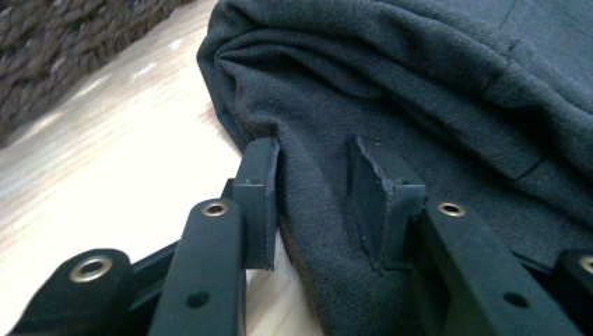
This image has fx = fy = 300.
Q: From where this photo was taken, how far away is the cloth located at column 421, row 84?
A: about 86 mm
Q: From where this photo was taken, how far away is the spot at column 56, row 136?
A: about 115 mm
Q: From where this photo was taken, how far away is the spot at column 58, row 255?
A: about 98 mm
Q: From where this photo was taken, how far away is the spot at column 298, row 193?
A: about 90 mm
